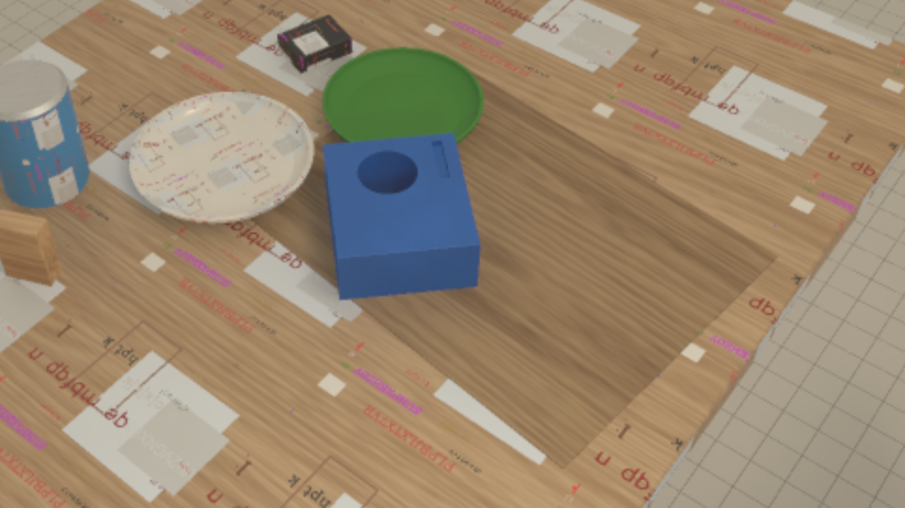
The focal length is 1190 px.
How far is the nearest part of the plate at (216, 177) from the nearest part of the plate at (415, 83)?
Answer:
2 centimetres
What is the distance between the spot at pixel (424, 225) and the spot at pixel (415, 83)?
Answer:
23 centimetres
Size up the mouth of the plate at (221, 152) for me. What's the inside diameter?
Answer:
15 centimetres
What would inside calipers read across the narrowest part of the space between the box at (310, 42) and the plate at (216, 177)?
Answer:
6 centimetres
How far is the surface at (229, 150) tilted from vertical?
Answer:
90 degrees
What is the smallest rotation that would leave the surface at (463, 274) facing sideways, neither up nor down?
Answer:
0 degrees
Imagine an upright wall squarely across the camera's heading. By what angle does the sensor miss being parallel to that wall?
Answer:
49 degrees
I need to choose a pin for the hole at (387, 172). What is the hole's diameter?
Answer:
5 centimetres
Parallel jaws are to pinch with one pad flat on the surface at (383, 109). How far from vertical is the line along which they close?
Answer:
0 degrees
